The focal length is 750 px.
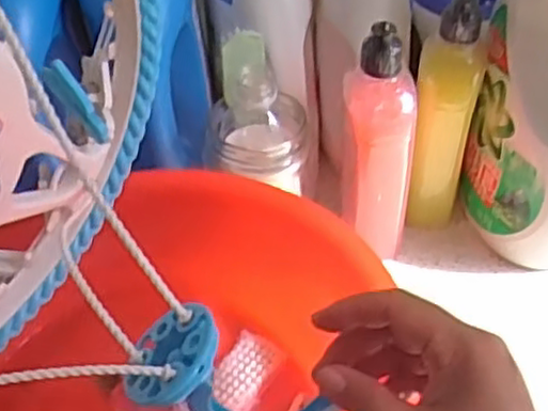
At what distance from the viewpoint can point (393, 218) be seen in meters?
0.641

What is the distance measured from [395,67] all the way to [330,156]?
0.187 m

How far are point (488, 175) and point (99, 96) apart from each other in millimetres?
328

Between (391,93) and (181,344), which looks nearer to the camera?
(181,344)

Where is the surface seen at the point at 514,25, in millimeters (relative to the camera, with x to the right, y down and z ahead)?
(178, -133, 550)

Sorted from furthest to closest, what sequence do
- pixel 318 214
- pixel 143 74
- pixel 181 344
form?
pixel 318 214, pixel 143 74, pixel 181 344

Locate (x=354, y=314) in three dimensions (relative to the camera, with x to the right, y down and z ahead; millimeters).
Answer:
(37, 50, 340)

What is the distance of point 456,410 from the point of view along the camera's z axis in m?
0.300

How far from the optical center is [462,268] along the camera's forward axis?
65.2 centimetres

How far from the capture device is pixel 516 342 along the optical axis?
24.21 inches

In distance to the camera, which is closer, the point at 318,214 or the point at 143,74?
the point at 143,74

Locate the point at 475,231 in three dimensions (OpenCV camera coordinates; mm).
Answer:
(184, 23, 665)

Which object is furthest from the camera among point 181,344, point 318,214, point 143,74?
point 318,214

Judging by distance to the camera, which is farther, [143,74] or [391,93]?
[391,93]

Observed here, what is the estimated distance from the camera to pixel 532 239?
60.3 centimetres

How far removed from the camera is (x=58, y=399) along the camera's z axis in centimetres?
55.5

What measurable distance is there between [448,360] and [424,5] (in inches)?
17.79

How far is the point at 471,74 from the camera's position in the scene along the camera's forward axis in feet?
1.898

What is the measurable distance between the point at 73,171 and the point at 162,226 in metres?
0.086

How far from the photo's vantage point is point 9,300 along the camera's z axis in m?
0.494

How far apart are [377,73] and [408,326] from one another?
0.265 meters

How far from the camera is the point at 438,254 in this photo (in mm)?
662

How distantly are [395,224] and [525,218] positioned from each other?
0.359 feet
